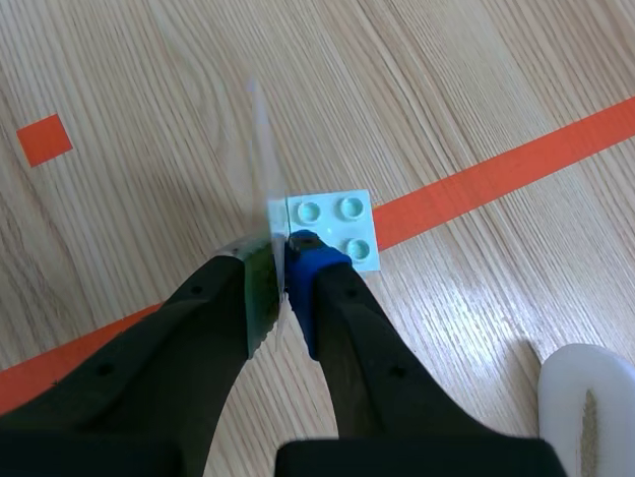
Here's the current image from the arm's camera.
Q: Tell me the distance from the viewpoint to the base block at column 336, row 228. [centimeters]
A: Around 19 centimeters.
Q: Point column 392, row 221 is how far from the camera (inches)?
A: Around 8 inches.
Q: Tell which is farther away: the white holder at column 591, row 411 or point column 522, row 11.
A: Point column 522, row 11.
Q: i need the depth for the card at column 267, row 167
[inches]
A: Around 8 inches.
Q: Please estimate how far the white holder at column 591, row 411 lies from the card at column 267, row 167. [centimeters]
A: Around 19 centimeters.
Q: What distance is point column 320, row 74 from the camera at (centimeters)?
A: Around 21 centimeters.
